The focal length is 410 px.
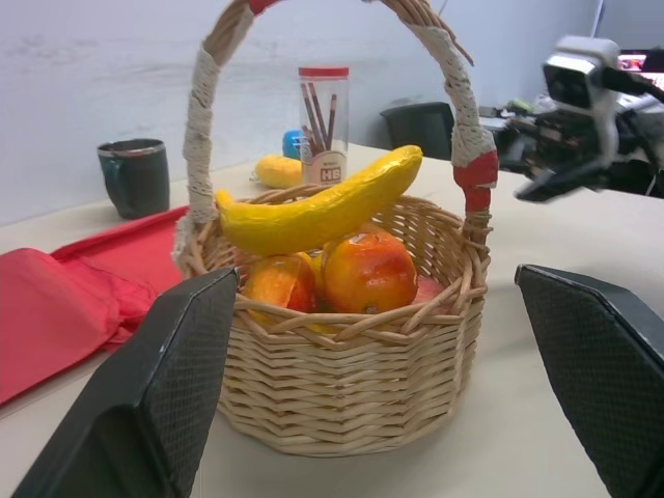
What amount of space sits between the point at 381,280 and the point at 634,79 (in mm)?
241

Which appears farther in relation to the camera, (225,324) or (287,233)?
(287,233)

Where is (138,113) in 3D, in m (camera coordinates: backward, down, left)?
(-0.666, -0.227, 0.315)

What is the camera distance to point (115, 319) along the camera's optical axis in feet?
1.129

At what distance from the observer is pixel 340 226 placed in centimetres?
25.9

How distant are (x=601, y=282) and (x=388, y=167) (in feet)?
0.604

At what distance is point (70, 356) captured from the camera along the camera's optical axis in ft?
1.018

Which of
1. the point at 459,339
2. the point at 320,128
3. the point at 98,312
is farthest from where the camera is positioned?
the point at 320,128

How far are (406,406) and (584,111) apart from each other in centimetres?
26.5

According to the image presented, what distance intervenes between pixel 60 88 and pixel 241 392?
0.580 m

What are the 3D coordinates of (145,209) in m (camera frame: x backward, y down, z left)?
(-0.595, -0.062, 0.270)

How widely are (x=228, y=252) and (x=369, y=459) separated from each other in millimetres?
169

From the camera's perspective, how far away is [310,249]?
0.275 m

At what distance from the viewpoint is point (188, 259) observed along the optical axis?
0.796 feet

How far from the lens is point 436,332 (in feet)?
0.667

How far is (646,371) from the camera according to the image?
6.0cm

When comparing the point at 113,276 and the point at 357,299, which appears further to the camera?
the point at 113,276

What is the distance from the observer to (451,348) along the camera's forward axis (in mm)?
217

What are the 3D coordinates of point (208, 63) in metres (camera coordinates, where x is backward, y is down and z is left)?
(-0.230, -0.106, 0.069)

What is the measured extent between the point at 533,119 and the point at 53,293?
1.481 ft

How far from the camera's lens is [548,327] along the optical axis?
89 millimetres

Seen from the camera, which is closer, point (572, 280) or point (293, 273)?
point (572, 280)

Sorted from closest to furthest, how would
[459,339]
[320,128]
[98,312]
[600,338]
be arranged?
[600,338] → [459,339] → [98,312] → [320,128]
